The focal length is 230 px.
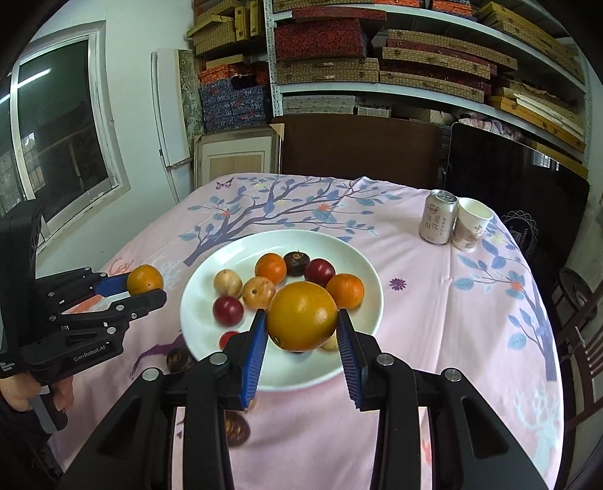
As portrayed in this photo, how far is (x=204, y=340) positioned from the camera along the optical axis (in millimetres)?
247

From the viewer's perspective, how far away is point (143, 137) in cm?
100.2

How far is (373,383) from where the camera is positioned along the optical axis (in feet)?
0.223

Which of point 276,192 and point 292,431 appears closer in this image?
point 292,431

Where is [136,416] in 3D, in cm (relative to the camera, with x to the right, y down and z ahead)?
(-5.2, 5.0, 4.5)

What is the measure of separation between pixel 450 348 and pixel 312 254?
0.793 ft

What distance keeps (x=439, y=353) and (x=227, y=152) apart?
4.645 feet

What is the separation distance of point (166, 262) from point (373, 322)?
368mm

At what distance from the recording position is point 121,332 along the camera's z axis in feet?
0.386

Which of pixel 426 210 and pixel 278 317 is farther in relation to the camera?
pixel 426 210

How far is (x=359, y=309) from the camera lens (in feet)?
0.897

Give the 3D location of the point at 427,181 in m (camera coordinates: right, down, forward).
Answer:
(0.618, -0.377, 0.990)

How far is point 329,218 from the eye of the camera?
18.41 inches

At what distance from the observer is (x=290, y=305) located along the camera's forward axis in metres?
0.111

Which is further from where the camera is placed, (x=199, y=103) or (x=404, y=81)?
(x=199, y=103)

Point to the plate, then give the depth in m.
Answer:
(210, 271), 0.327 m

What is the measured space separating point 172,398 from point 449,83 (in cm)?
127.9

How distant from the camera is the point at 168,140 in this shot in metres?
1.168
